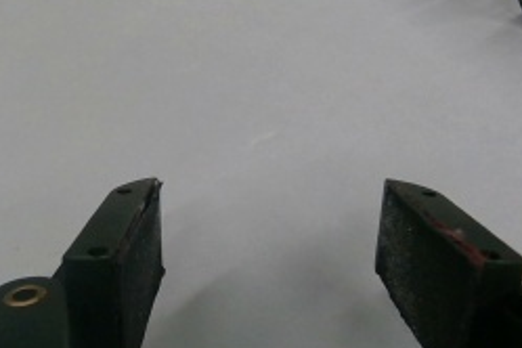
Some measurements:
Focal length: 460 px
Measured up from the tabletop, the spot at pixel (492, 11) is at 0.000 m.
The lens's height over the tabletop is 0.109 m.
